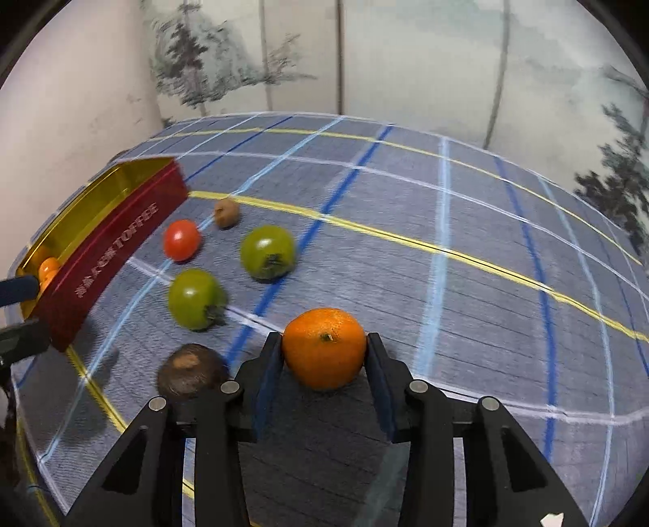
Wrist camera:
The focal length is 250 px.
If the orange at pixel (323, 344) and the red tomato at pixel (181, 244) were packed in a box in reverse order from how the photo shows them, which side would the orange at pixel (323, 344) be on, right or left?
left
With only the camera's flash lighting them and equally reflective surfaces, which should I tell someone will look brighter, the orange at pixel (323, 344) or the small brown fruit at pixel (226, 209)?
the orange
If the orange at pixel (323, 344) and the red tomato at pixel (181, 244) swapped places, which one would move rightward in the picture, the orange at pixel (323, 344) or the red tomato at pixel (181, 244)?
the red tomato
If the photo were flipped upside down, which of the small brown fruit at pixel (226, 209) or the orange at pixel (323, 344) would end up nearer the top edge?
the orange
In a depth map coloured red for near and blue for far, would the orange at pixel (323, 344) be redder than the small brown fruit at pixel (226, 209)?
yes
